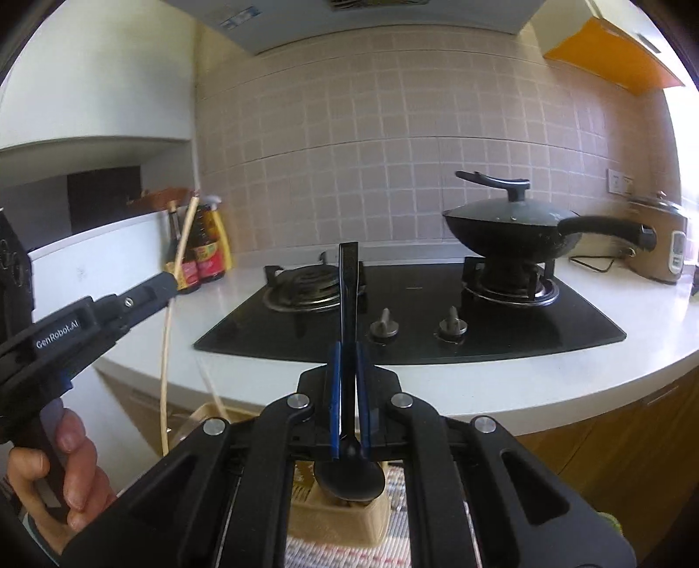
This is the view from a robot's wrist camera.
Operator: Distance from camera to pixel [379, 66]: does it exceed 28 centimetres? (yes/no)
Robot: Yes.
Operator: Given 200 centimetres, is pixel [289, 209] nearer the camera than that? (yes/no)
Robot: Yes.
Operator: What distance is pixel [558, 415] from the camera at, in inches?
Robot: 8.2 inches.
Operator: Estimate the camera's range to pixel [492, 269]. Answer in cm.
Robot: 48.8 centimetres.
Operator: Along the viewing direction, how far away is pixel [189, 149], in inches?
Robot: 29.5 inches.
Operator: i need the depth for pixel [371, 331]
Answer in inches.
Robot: 14.8 inches.
